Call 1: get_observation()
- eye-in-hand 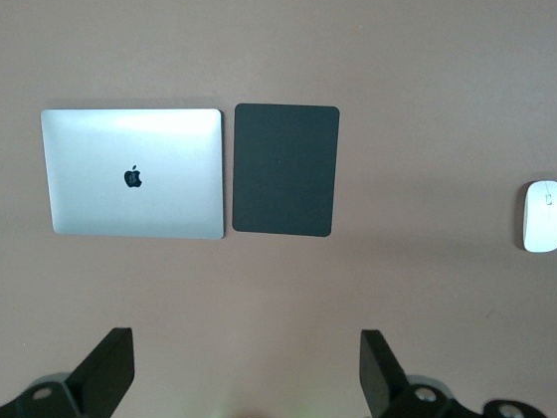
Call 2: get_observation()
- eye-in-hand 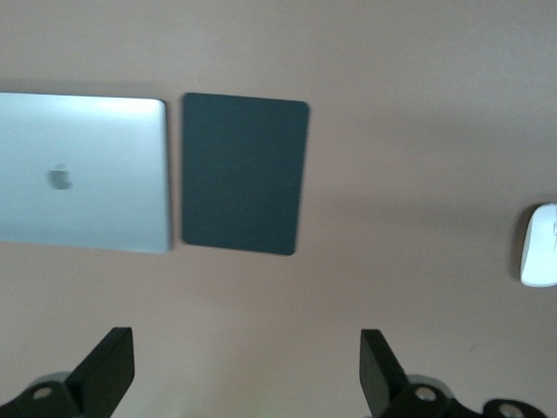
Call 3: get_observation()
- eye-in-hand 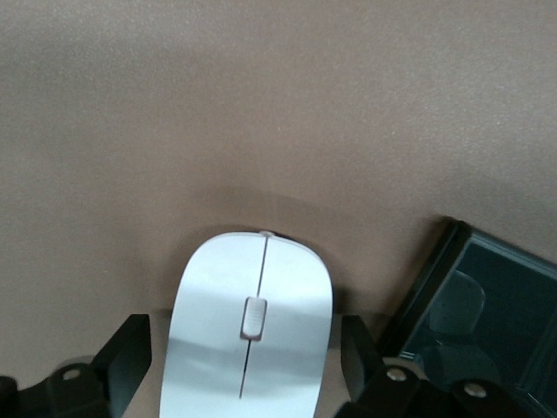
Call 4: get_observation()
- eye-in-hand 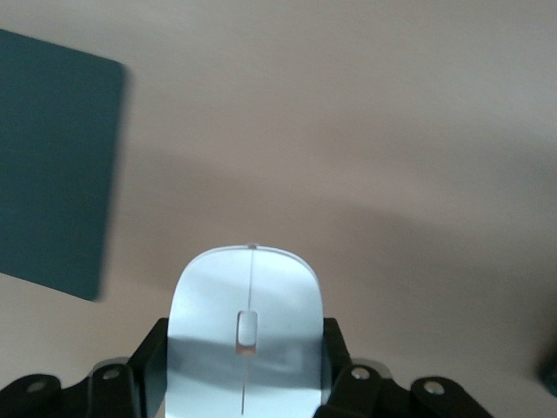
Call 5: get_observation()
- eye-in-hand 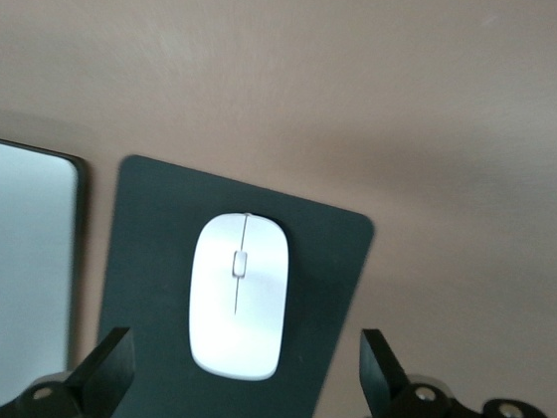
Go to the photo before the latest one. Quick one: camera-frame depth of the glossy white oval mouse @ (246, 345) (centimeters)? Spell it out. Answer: Thirteen centimetres.
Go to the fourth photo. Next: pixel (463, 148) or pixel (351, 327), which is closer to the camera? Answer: Pixel (463, 148).
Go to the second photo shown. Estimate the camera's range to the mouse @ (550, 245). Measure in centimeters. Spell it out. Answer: Forty-eight centimetres.
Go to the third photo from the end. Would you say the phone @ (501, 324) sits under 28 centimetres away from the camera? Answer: Yes.
